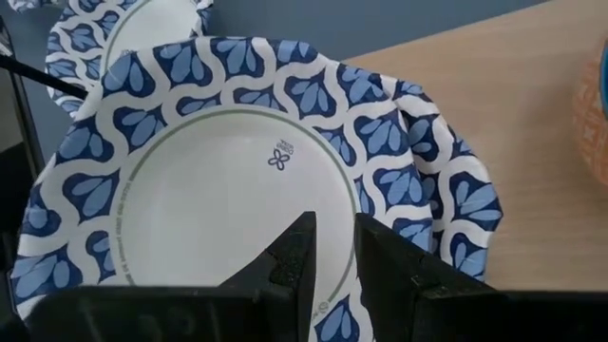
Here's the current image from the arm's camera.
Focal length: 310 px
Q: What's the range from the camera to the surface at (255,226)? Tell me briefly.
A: Its depth is about 165 mm.
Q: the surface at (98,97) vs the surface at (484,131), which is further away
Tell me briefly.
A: The surface at (484,131) lies farther out.
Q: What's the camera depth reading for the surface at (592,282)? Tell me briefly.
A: The surface at (592,282) sits about 146 mm away.
